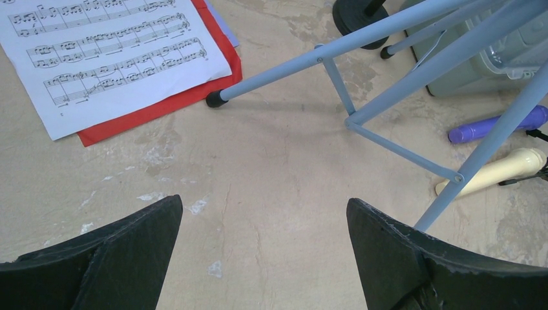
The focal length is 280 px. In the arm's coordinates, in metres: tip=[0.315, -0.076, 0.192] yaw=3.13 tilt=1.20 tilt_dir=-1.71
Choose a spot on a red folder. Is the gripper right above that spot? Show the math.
Red folder: at (113, 127)
Going straight down, the gripper lands at: (219, 229)
Offset right in the image ≈ -0.122 m
Offset up in the image ≈ 0.103 m
Image right, in the arm's axes = (cos(yaw), sin(yaw)) = (cos(3.13), sin(3.13)) = (-1.000, 0.012)
Image up, in the arm's axes = (-sin(yaw), cos(yaw)) = (-0.012, -1.000)
Move = offset right * image right + offset up * image up = -0.122 * (-1.000, 0.012) + 0.103 * (-0.012, -1.000) = (0.121, -0.104) m
Target = tip + move = (0.315, -0.076) + (0.121, -0.104) = (0.436, -0.180) m
Distance to move = sqrt(0.121^2 + (-0.104)^2) = 0.160 m
Lined up (within 0.02 m)? 0.160 >= 0.02, so no
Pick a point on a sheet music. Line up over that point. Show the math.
Sheet music: at (105, 55)
Going straight down, the gripper lands at: (219, 229)
Offset right in the image ≈ -0.145 m
Offset up in the image ≈ 0.189 m
Image right, in the arm's axes = (cos(yaw), sin(yaw)) = (cos(3.13), sin(3.13)) = (-1.000, 0.012)
Image up, in the arm's axes = (-sin(yaw), cos(yaw)) = (-0.012, -1.000)
Move = offset right * image right + offset up * image up = -0.145 * (-1.000, 0.012) + 0.189 * (-0.012, -1.000) = (0.143, -0.191) m
Target = tip + move = (0.315, -0.076) + (0.143, -0.191) = (0.458, -0.267) m
Distance to move = sqrt(0.143^2 + (-0.191)^2) = 0.239 m
Already lined up (within 0.02 m)? 0.239 >= 0.02, so no
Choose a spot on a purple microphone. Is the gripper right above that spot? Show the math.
Purple microphone: at (470, 132)
Going straight down, the gripper lands at: (219, 229)
Offset right in the image ≈ 0.392 m
Offset up in the image ≈ 0.163 m
Image right, in the arm's axes = (cos(yaw), sin(yaw)) = (cos(3.13), sin(3.13)) = (-1.000, 0.012)
Image up, in the arm's axes = (-sin(yaw), cos(yaw)) = (-0.012, -1.000)
Move = offset right * image right + offset up * image up = 0.392 * (-1.000, 0.012) + 0.163 * (-0.012, -1.000) = (-0.394, -0.158) m
Target = tip + move = (0.315, -0.076) + (-0.394, -0.158) = (-0.079, -0.234) m
Distance to move = sqrt((-0.394)^2 + (-0.158)^2) = 0.424 m
Lined up (within 0.02 m)? 0.424 >= 0.02, so no
